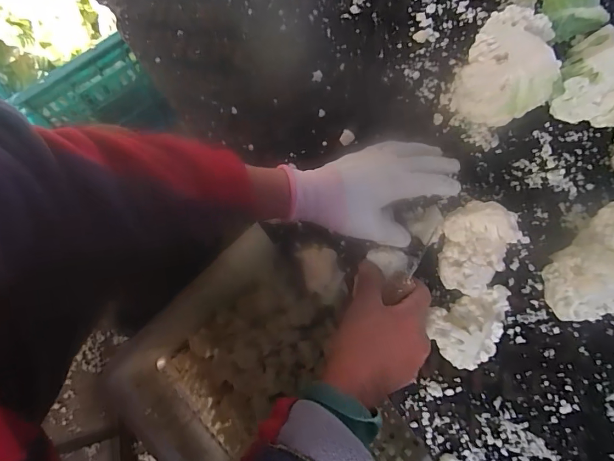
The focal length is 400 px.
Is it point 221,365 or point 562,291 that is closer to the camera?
point 562,291

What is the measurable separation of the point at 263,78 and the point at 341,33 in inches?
4.45

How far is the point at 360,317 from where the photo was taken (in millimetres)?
368

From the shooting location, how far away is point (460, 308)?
42.2cm

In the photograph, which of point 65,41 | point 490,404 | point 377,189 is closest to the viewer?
point 377,189

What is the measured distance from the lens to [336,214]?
0.375 m

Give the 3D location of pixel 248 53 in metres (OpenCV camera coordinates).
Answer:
(-0.073, -0.217, 0.490)

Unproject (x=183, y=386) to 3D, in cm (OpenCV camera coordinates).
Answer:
(-22.2, 27.9, 71.2)

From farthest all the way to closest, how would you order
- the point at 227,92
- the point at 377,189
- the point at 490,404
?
the point at 227,92
the point at 490,404
the point at 377,189

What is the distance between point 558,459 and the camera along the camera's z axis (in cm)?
41.8

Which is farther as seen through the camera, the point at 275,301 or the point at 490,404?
the point at 275,301

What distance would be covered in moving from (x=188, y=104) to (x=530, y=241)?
41.3cm

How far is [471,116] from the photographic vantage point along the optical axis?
1.442 feet

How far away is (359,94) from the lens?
47.7 centimetres

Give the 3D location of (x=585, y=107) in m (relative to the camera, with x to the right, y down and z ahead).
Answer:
(0.301, -0.134, 0.460)

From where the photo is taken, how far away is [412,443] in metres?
0.577

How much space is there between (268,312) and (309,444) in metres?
0.453

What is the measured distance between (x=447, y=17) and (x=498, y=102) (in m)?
0.162

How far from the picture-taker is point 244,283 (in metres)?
0.743

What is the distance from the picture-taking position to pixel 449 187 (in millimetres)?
410

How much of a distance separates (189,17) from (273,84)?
0.142 metres

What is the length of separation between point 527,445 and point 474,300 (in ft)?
0.498
